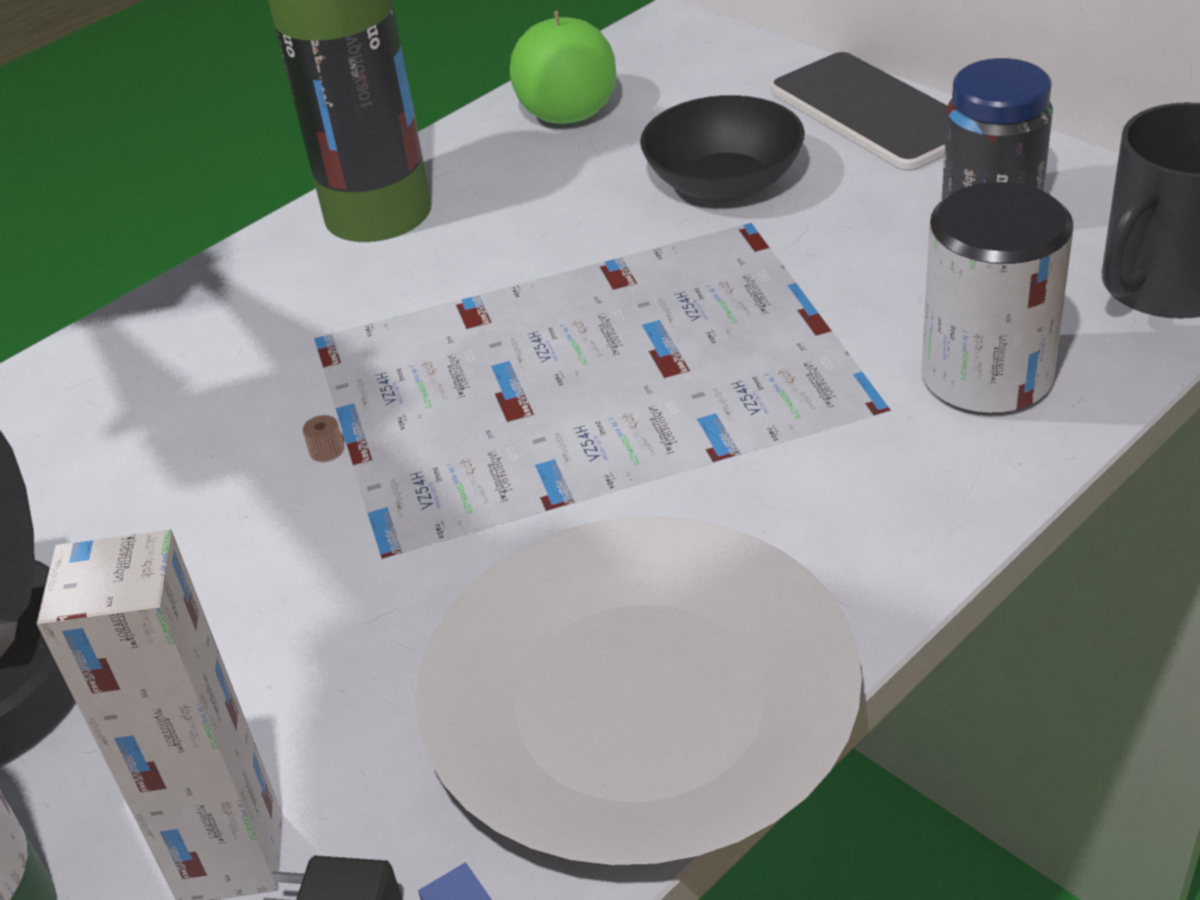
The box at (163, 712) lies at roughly 59.4 centimetres from the camera.
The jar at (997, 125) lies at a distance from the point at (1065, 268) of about 16.1 centimetres.
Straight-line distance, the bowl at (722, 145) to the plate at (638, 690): 48.8 centimetres.
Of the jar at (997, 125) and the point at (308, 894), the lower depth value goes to the point at (308, 894).
